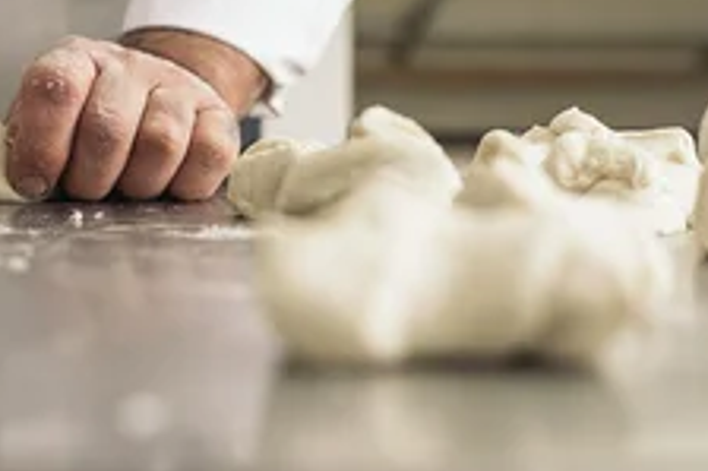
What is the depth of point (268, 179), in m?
0.623
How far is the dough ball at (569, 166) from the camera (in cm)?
55.1
